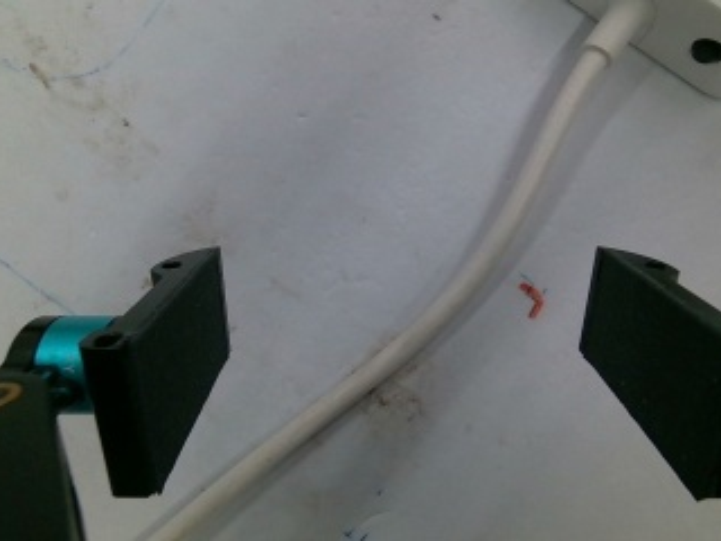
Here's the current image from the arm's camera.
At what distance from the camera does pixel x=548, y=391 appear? 15.1 cm, roughly.
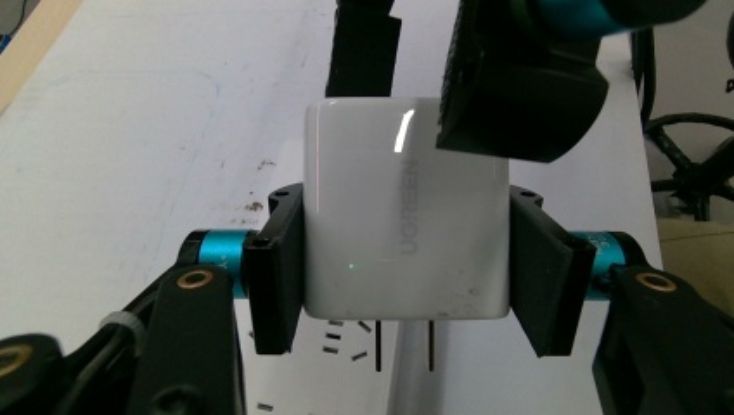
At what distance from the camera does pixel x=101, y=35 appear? 35.7 cm, roughly.
